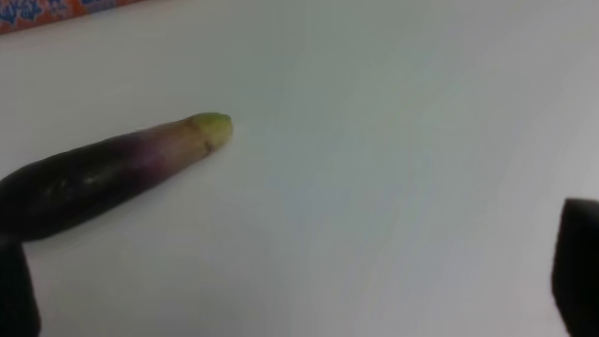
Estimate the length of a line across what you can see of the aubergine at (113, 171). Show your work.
True size: about 4.0 cm
Edges: (102, 140), (124, 201)
Size in pixels = sqrt((124 - 102)^2 + (201 - 140)^2) = 65 px
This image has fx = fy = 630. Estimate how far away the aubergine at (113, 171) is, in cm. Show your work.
Depth = focal length * true size / size in pixels = 630 * 4.0 / 65 = 38.8 cm
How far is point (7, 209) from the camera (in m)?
0.377
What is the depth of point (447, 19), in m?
0.508
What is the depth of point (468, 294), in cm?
38.3
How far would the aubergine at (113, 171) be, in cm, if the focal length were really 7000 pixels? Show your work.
Depth = focal length * true size / size in pixels = 7000 * 4.0 / 65 = 430.8 cm
